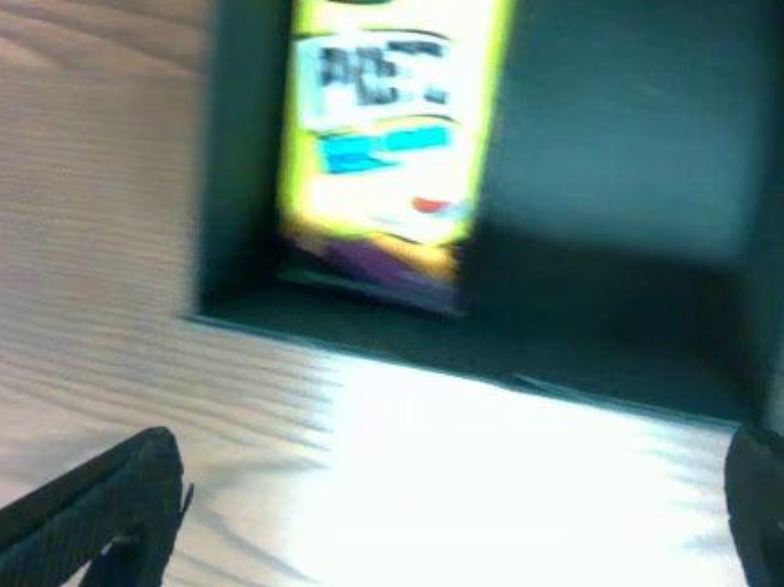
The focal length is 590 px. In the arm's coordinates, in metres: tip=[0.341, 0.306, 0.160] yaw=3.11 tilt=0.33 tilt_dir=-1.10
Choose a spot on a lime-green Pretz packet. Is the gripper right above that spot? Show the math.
Lime-green Pretz packet: pixel (403, 2)
Going straight down, the gripper lands at: (510, 283)
Offset right in the image ≈ -0.039 m
Offset up in the image ≈ 0.110 m
Image right, in the arm's axes = (cos(yaw), sin(yaw)) = (cos(3.11), sin(3.11)) = (-1.000, 0.032)
Image up, in the arm's axes = (-sin(yaw), cos(yaw)) = (-0.032, -1.000)
Move = offset right × image right + offset up × image up = -0.039 × (-1.000, 0.032) + 0.110 × (-0.032, -1.000) = (0.035, -0.111) m
Goal = tip + move = (0.341, 0.306) + (0.035, -0.111) = (0.376, 0.195) m
Distance to move = √(0.035² + (-0.111)²) = 0.116 m
Lined up (within 0.02 m)? 0.116 ≥ 0.02, so no
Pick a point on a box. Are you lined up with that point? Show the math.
Box: pixel (691, 31)
Going straight down, the gripper lands at: (510, 283)
Offset right in the image ≈ 0.069 m
Offset up in the image ≈ 0.103 m
Image right, in the arm's axes = (cos(yaw), sin(yaw)) = (cos(3.11), sin(3.11)) = (-1.000, 0.032)
Image up, in the arm's axes = (-sin(yaw), cos(yaw)) = (-0.032, -1.000)
Move = offset right × image right + offset up × image up = 0.069 × (-1.000, 0.032) + 0.103 × (-0.032, -1.000) = (-0.072, -0.101) m
Goal = tip + move = (0.341, 0.306) + (-0.072, -0.101) = (0.269, 0.205) m
Distance to move = √((-0.072)² + (-0.101)²) = 0.124 m
Lined up (within 0.02 m)? 0.124 ≥ 0.02, so no
